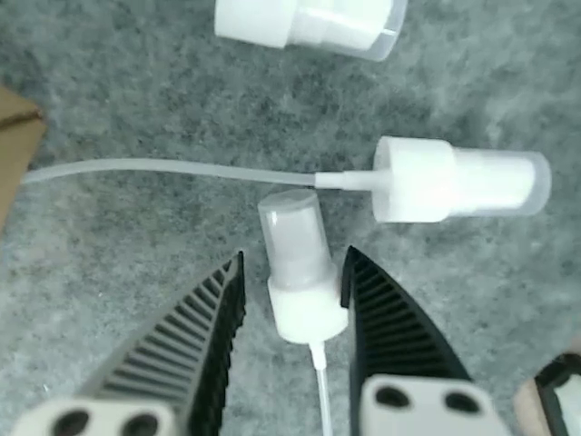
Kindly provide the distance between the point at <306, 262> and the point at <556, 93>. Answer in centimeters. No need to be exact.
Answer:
~9 centimeters
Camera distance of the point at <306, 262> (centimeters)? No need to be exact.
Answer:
~12 centimeters
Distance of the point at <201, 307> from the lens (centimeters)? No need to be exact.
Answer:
~10 centimeters
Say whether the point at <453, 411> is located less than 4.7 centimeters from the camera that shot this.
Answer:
no
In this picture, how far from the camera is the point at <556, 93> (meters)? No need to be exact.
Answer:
~0.13 meters
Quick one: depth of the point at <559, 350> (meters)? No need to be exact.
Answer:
~0.16 meters
